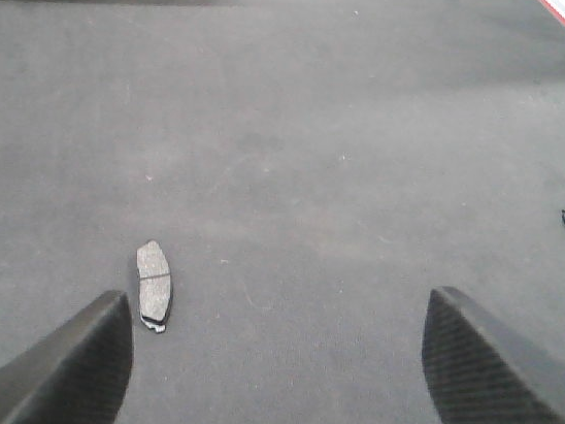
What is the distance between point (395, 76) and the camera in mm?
876

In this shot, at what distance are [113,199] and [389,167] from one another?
14.92 inches

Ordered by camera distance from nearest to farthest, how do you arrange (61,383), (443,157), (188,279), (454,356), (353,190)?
(61,383) < (454,356) < (188,279) < (353,190) < (443,157)

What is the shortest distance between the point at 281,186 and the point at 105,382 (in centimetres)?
58.6

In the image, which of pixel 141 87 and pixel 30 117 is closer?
pixel 30 117

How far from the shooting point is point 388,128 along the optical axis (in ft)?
2.583

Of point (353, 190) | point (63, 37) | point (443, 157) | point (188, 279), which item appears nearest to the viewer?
point (188, 279)

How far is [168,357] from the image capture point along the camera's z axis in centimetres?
51.8

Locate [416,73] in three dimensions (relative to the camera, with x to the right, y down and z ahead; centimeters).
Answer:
(23.5, -24.4, 89.1)

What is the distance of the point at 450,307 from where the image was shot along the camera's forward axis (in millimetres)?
105

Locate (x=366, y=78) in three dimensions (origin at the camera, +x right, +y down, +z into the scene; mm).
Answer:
(144, -228, 864)

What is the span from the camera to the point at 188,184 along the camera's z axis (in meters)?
0.664

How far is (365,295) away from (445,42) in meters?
0.604

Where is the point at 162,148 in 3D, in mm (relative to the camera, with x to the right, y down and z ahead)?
(-166, -88, 699)

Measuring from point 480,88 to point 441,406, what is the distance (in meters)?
0.873

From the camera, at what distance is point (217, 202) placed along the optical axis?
0.650 m

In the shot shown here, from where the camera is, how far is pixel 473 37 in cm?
99.1

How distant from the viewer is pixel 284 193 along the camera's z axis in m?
0.676

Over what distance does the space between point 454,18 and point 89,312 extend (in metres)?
1.089

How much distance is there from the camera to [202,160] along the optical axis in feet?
2.276

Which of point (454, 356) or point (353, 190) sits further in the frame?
point (353, 190)
